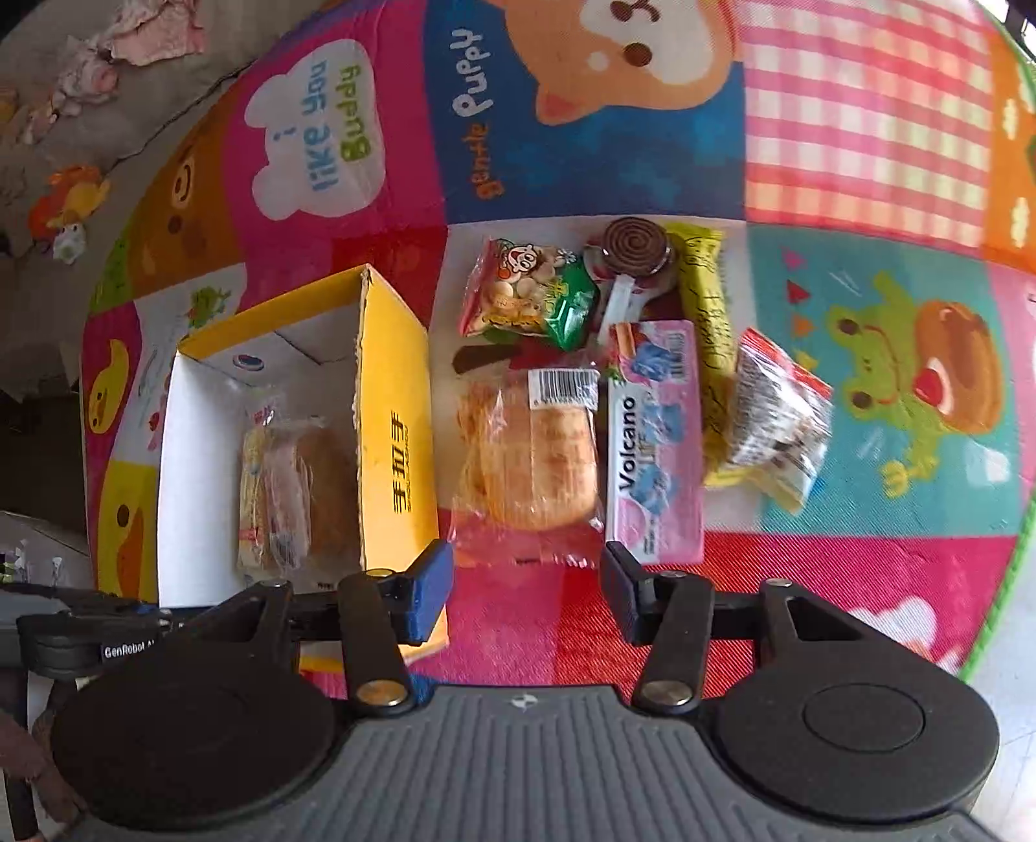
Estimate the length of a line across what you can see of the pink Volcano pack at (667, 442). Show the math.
Real span ≈ 4.5 cm
Edges: (607, 442), (701, 442)
Apparent span = 701 - 607 = 94 px
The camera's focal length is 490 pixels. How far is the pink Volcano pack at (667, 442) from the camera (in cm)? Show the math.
Depth = focal length * real span / apparent span = 490 * 4.5 / 94 = 23.5 cm
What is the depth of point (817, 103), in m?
0.201
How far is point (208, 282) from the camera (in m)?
0.371
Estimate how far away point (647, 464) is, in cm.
22.2
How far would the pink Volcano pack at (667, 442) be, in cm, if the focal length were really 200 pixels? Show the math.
Depth = focal length * real span / apparent span = 200 * 4.5 / 94 = 9.6 cm
